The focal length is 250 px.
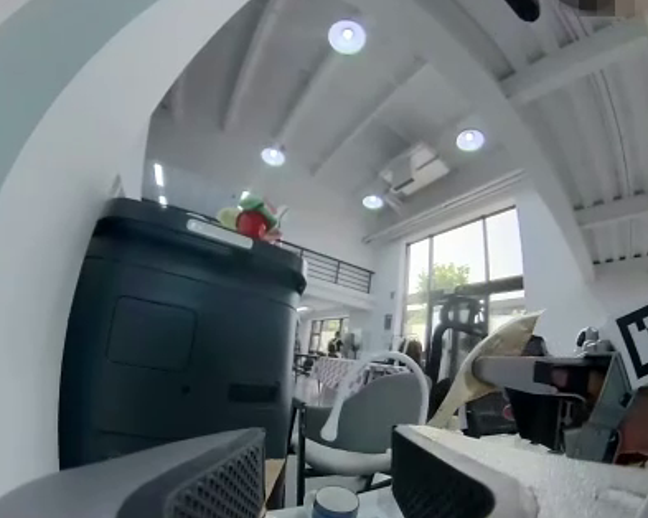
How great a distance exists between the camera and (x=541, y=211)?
3779 millimetres

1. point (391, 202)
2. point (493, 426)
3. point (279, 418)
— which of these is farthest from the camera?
point (391, 202)

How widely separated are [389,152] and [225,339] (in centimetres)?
614.5

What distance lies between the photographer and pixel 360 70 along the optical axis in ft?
13.948

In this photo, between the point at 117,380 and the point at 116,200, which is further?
the point at 116,200

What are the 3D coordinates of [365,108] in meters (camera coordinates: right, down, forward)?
(0.825, -3.187, 4.930)

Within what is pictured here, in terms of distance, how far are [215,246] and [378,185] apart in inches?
263.81

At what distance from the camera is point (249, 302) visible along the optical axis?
532 millimetres

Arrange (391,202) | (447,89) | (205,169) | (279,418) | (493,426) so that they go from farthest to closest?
1. (391,202)
2. (205,169)
3. (447,89)
4. (493,426)
5. (279,418)

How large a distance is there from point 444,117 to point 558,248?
129.49 inches

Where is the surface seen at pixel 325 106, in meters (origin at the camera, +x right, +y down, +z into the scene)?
(0.015, -3.277, 5.066)

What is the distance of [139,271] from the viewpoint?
16.56 inches

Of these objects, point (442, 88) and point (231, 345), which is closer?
point (231, 345)

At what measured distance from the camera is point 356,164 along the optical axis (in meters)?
6.188

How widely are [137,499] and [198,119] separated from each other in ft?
23.033

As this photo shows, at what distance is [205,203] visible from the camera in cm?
585.5

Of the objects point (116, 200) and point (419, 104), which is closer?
point (116, 200)

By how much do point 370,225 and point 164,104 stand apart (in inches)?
247.83

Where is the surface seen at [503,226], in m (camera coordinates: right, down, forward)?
(3.852, -0.817, 4.720)

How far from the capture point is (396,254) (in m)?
6.952

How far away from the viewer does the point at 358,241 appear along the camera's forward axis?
742.2 cm

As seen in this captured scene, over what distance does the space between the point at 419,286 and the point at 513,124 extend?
5.362 m

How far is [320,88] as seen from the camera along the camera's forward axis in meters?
4.701
